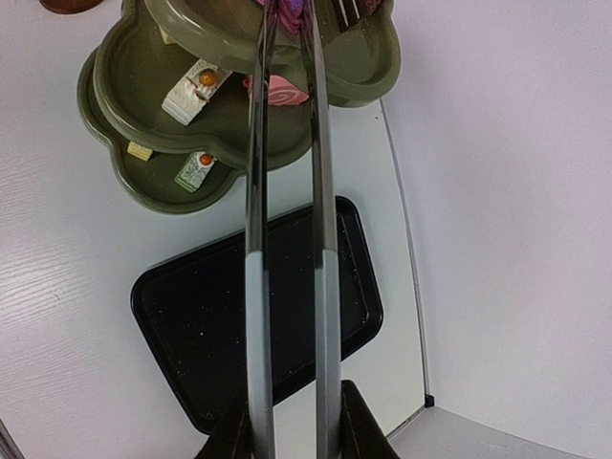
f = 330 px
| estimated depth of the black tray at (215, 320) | 0.399 m. |
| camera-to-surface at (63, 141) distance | 0.298 m. |
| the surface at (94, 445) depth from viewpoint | 0.300 m. |
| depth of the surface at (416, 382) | 0.625 m. |
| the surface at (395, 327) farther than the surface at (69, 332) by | 0.280 m. |
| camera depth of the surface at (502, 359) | 0.500 m. |
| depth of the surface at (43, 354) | 0.280 m. |
